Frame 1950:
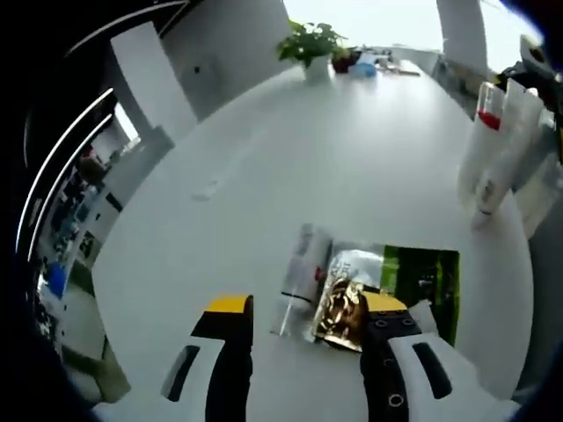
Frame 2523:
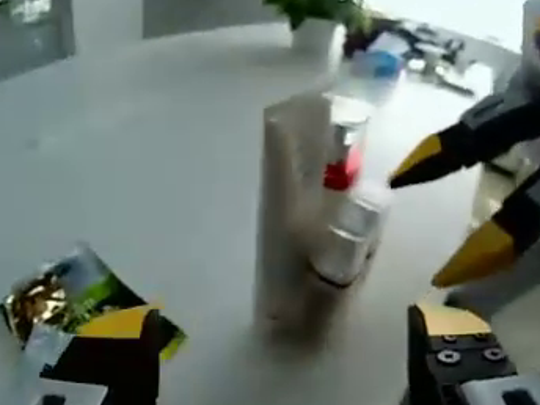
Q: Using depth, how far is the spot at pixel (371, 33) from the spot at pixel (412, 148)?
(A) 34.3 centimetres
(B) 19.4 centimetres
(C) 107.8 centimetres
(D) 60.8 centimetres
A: (D)
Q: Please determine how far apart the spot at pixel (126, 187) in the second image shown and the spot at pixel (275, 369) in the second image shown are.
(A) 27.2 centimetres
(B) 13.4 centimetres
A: (A)
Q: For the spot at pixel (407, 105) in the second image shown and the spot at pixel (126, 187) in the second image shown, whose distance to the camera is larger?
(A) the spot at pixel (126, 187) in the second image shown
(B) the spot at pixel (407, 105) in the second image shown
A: (B)
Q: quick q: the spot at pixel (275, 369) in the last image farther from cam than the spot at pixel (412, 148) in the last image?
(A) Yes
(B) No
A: (B)
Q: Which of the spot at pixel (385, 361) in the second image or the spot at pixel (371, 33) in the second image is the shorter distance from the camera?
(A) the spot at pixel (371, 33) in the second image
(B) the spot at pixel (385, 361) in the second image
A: (B)
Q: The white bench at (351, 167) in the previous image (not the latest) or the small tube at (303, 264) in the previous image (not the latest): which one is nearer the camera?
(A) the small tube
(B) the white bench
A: (A)
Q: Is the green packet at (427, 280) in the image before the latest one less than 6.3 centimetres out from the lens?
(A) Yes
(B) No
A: (B)
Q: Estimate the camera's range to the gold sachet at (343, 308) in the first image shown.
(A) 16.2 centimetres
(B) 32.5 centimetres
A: (A)
